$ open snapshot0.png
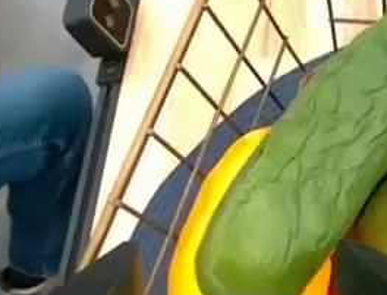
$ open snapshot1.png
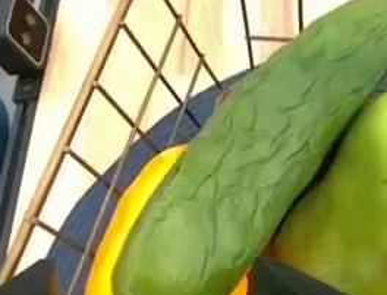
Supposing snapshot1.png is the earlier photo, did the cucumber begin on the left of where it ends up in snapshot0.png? yes
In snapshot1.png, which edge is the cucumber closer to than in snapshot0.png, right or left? left
